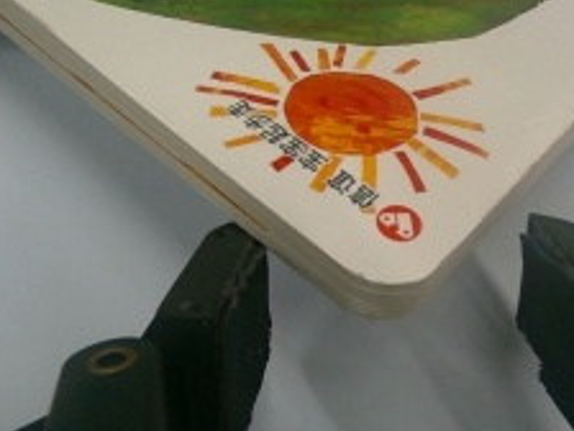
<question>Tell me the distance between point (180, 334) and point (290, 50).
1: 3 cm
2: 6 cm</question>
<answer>2</answer>
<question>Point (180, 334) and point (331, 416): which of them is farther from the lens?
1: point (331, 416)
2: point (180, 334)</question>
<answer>1</answer>
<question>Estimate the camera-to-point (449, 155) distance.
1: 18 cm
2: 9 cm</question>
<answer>2</answer>
